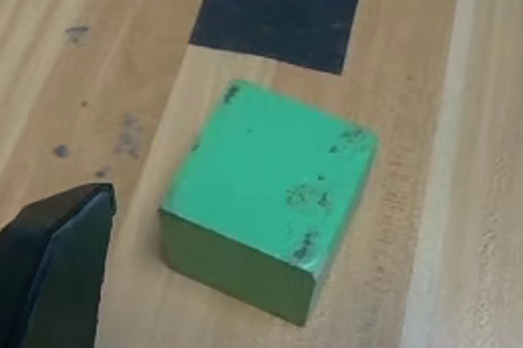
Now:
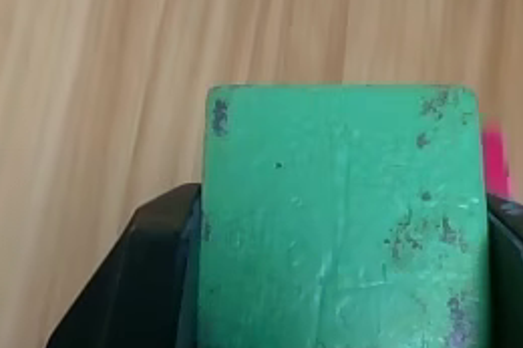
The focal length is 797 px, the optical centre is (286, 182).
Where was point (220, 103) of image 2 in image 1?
moved
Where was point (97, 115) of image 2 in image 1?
out of view
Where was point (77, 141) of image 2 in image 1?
out of view
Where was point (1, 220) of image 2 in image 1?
out of view
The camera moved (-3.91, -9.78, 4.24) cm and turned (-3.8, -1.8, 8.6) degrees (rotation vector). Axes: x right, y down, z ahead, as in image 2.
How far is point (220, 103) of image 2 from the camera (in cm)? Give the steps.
Same point in image 1: it moved, so can't triangulate
Depth by eye: about 11.4 cm
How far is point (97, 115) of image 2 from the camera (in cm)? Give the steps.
Same point in image 1: out of view, so can't triangulate
Depth by eye: about 23.9 cm
